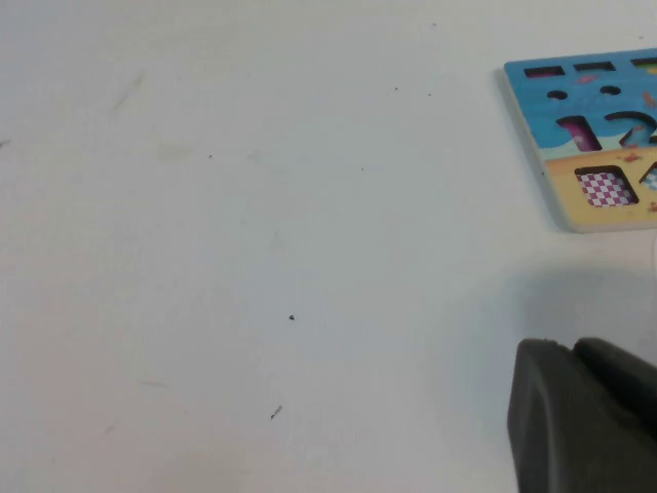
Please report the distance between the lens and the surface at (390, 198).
0.353 meters
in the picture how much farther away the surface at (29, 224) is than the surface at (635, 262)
0.073 meters
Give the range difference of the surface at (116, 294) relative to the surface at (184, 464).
0.075 meters
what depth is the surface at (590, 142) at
0.363 meters
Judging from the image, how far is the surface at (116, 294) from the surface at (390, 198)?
0.156 meters
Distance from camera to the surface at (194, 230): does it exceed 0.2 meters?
yes
